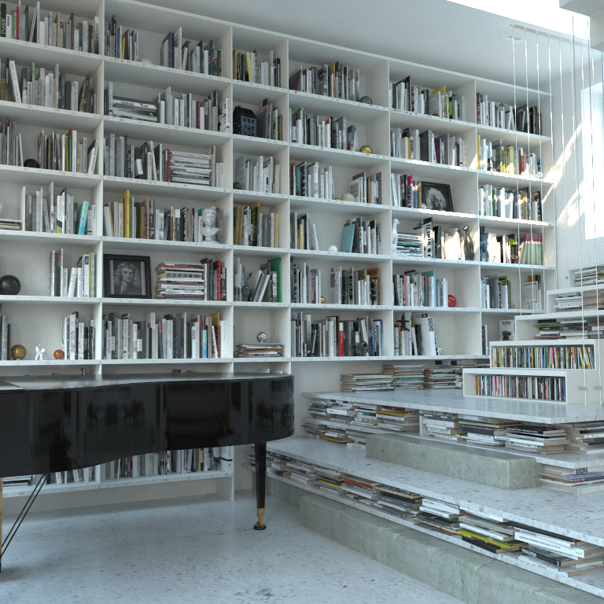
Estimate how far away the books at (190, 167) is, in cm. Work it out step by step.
Endpoints: (171, 165), (208, 169)
Actual size ≈ 24.3 cm
Apparent size = √((208 − 171)² + (169 − 165)²) = 37 px
Focal length ≈ 700 px
Distance from the camera = focal length × actual size / apparent size = 700 × 24.3 / 37 = 459.7 cm
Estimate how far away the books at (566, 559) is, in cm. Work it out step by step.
Endpoints: (521, 548), (601, 560)
Actual size ≈ 29.1 cm
Apparent size = √((601 − 521)² + (560 − 548)²) = 81 px
Distance from the camera = focal length × actual size / apparent size = 700 × 29.1 / 81 = 251.5 cm
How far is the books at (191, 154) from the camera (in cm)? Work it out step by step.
Endpoints: (171, 153), (211, 156)
Actual size ≈ 26.9 cm
Apparent size = √((211 − 171)² + (156 − 153)²) = 40 px
Distance from the camera = focal length × actual size / apparent size = 700 × 26.9 / 40 = 470.8 cm
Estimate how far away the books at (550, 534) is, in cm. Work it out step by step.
Endpoints: (512, 524), (580, 542)
Actual size ≈ 25.1 cm
Apparent size = √((580 − 512)² + (542 − 524)²) = 70 px
Distance from the camera = focal length × actual size / apparent size = 700 × 25.1 / 70 = 251.0 cm
